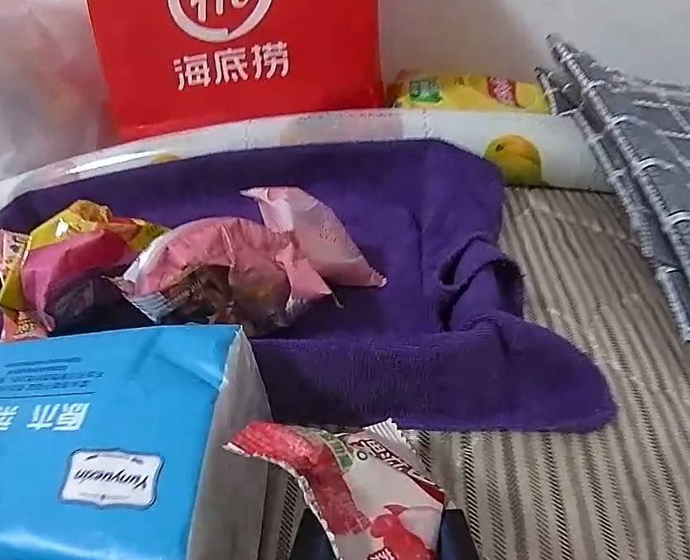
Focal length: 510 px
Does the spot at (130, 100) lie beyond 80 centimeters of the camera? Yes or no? No
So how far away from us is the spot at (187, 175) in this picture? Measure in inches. 13.8 inches
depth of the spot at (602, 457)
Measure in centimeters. 16.6 centimeters
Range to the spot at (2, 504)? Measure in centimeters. 10.4 centimeters
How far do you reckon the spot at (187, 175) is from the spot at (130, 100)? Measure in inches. 4.7 inches
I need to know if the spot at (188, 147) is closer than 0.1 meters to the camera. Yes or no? No
